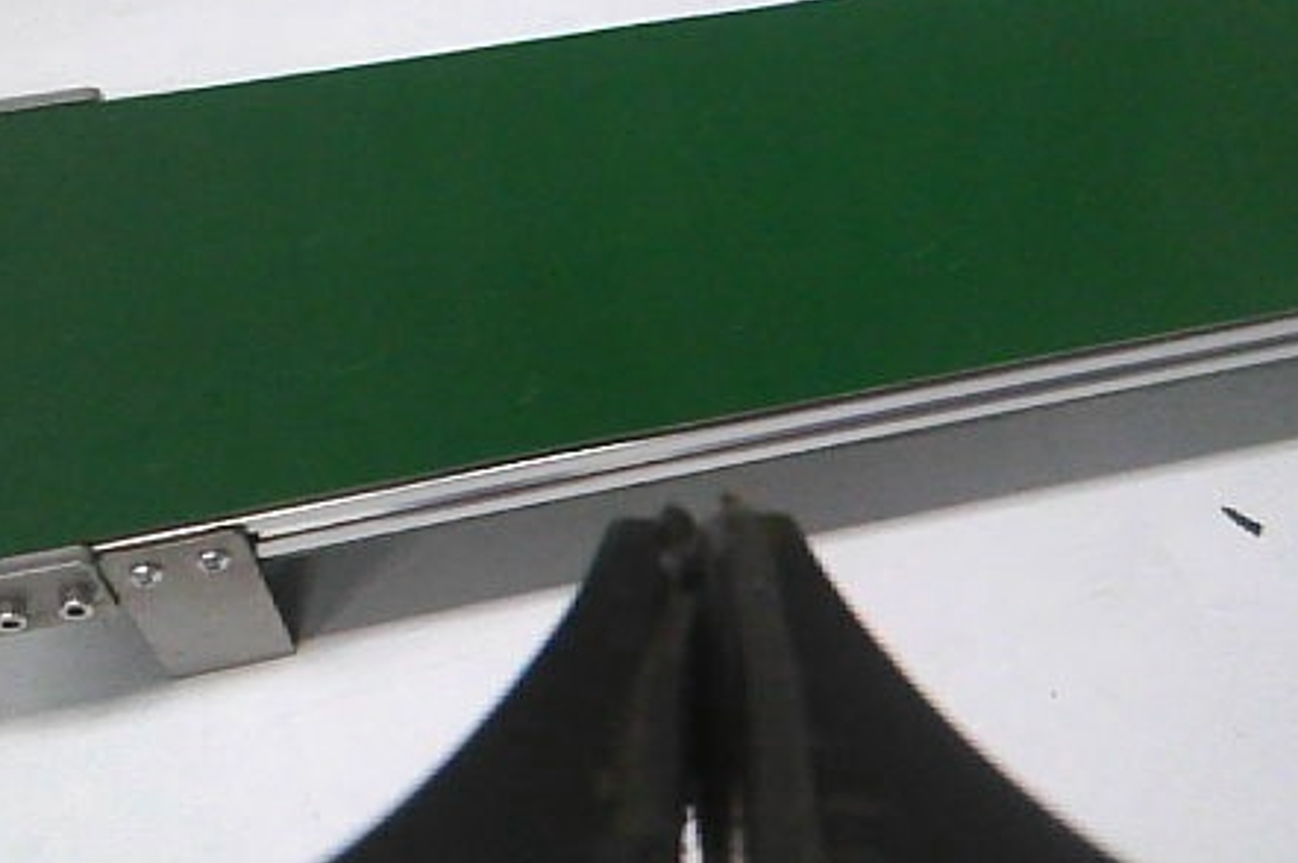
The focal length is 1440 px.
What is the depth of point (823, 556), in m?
0.416
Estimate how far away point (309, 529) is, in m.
0.350
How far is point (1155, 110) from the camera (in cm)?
43.0
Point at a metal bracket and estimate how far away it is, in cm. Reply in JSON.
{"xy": [198, 597], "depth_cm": 35.7}
